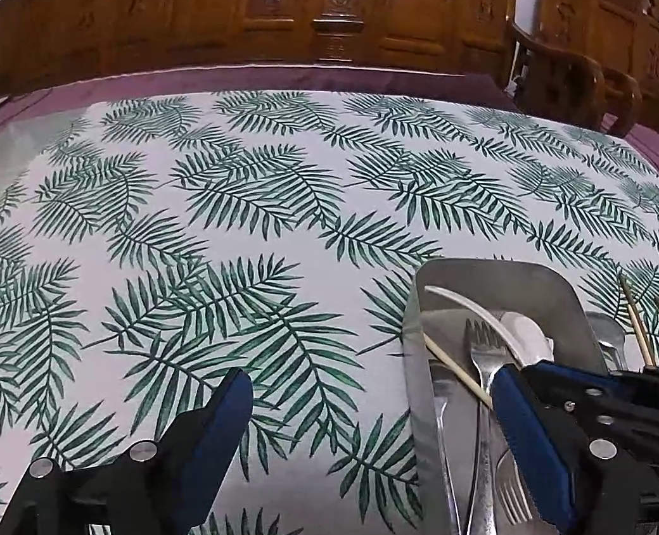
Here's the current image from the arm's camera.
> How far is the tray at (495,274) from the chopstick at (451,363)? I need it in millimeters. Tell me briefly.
The estimated distance from the chopstick at (451,363) to the tray at (495,274) is 73 millimeters.
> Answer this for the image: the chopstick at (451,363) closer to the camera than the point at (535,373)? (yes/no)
No
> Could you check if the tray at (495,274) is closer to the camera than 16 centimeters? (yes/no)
No
